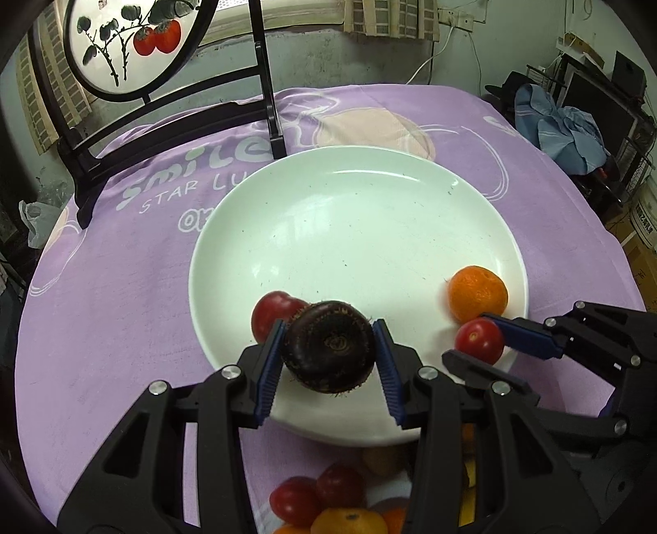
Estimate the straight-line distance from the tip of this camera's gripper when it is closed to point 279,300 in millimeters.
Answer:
31

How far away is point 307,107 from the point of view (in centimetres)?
35.6

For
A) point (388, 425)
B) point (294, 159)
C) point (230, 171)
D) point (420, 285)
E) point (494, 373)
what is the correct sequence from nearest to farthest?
point (494, 373)
point (388, 425)
point (420, 285)
point (294, 159)
point (230, 171)

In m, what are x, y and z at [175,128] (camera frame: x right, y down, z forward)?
(-0.221, -0.191, 0.279)

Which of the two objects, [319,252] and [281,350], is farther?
[319,252]

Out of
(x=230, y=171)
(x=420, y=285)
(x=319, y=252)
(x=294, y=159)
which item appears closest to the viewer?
(x=420, y=285)

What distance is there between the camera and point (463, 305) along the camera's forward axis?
0.474 feet

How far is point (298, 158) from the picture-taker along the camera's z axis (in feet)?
0.76

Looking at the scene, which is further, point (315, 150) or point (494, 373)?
point (315, 150)

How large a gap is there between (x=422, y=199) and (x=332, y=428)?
0.21m

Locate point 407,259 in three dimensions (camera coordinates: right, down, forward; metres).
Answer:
(0.063, -0.001, 0.194)

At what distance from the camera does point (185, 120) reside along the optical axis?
277 mm

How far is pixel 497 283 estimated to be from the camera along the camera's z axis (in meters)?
0.14

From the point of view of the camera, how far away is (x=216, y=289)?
0.17 m

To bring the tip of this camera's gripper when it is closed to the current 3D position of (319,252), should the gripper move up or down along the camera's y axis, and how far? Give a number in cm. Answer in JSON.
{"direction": "up", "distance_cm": 4.2}

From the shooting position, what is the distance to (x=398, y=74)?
787 mm

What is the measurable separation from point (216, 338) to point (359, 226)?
0.14 metres

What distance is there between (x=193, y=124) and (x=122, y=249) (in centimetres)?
19.8

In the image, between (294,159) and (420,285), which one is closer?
(420,285)

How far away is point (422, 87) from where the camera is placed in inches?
15.49

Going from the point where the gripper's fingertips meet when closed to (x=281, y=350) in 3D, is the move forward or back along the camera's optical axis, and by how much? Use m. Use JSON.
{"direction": "back", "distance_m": 0.026}

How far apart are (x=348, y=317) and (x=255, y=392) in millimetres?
53

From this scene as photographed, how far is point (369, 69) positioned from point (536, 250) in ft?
3.06

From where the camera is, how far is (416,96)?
1.183 feet

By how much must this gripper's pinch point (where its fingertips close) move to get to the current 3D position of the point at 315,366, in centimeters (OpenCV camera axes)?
(-0.5, 0.9, -3.2)

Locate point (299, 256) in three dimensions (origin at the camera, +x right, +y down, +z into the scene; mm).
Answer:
(-22, -3, 199)

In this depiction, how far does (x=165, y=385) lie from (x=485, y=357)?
14.6cm
